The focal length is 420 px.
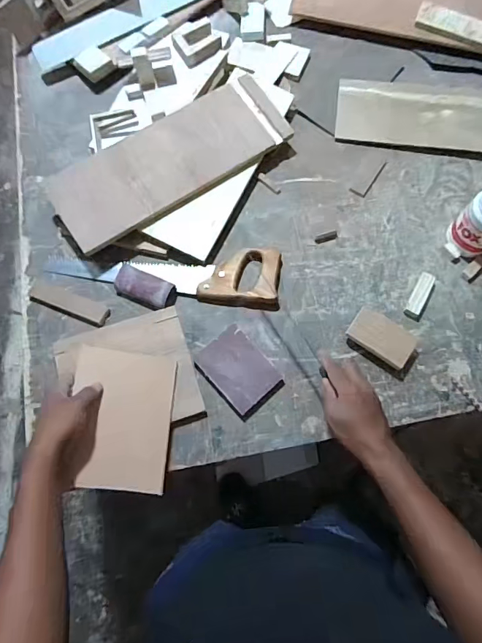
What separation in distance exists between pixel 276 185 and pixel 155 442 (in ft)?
1.681

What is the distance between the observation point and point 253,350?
2.257ft

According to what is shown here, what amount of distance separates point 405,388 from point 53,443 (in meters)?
0.537

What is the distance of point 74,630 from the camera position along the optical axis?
4.203ft

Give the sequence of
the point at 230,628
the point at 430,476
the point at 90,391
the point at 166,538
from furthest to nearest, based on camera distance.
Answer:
the point at 430,476 > the point at 166,538 > the point at 90,391 > the point at 230,628

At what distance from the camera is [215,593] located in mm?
523

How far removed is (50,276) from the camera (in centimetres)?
74.5

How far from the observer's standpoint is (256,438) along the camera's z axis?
2.200 ft

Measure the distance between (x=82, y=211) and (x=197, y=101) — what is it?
0.313m

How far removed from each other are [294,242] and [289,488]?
924 mm

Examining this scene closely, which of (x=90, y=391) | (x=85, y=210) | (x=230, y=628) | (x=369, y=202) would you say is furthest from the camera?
(x=369, y=202)

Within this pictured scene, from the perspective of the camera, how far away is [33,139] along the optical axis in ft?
2.760

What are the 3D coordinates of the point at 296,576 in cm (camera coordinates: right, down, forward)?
(6.6, 30.3, 49.5)

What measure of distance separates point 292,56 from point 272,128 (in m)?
0.213

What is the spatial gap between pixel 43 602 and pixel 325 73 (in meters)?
1.011

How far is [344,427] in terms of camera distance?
0.549 meters

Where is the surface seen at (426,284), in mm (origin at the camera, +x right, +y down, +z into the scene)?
(324, -64, 726)

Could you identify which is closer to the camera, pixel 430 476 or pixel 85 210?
pixel 85 210

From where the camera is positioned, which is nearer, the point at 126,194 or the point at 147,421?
the point at 147,421

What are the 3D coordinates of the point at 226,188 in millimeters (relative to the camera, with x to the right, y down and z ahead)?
(-26, -244, 761)

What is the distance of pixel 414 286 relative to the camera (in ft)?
2.408

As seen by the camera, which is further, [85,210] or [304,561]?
[85,210]

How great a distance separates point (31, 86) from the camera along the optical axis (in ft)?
2.880
